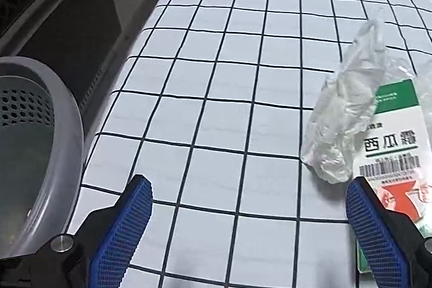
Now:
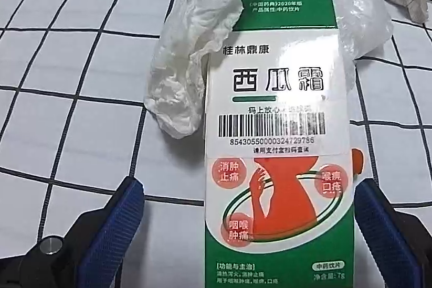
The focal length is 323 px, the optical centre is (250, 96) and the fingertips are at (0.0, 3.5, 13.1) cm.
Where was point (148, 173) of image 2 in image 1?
[305, 204]
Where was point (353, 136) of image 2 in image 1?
out of view
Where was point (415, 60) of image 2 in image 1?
out of view
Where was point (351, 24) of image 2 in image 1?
out of view
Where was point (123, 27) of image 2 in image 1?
[269, 99]
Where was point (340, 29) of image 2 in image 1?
[425, 102]
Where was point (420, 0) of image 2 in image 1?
out of view
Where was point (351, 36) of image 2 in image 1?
out of view
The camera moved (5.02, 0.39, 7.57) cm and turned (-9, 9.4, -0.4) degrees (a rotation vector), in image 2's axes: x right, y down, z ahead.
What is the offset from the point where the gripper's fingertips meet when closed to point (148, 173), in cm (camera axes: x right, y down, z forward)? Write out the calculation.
Same point in image 1: (305, 204)
Lens distortion: too large to triangulate
Depth by eye: about 13.6 cm
Right of the camera: about -4.5 cm
Down from the camera: about 3.4 cm
From the fingertips = (right, down, depth) - fingertips = (-4.5, 3.4, 13.6) - (0.0, 3.5, 13.1) = (-4.5, -0.1, 0.5) cm
Between the fingers? maybe
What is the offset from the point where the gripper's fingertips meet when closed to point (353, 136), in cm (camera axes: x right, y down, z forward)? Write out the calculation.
Same point in image 1: out of view, so can't triangulate
Depth by eye: about 16.1 cm
Right of the camera: about 5.4 cm
Down from the camera: about 2.1 cm
From the fingertips = (right, down, depth) - fingertips = (5.4, 2.1, 16.1) - (0.0, 3.5, 13.1) = (5.4, -1.4, 3.0) cm
Between the fingers? no
